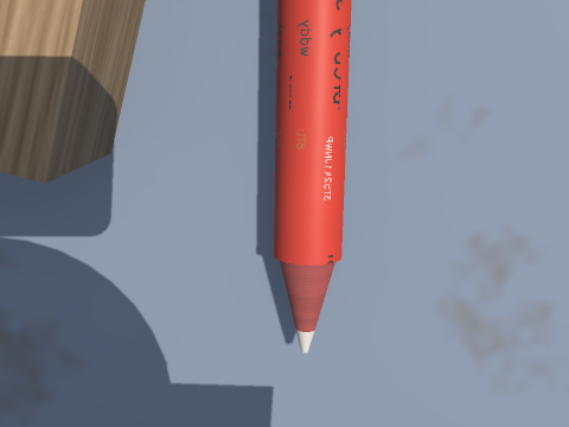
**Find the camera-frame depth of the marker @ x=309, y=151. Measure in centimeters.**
I'd say 12.1 cm.

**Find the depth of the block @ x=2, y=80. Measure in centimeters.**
I'd say 8.5 cm.

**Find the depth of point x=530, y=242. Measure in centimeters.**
I'd say 14.4 cm.

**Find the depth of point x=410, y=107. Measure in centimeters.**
I'd say 13.6 cm.

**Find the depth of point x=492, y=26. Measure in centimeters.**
I'd say 13.4 cm.

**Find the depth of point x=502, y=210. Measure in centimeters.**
I'd say 14.2 cm.

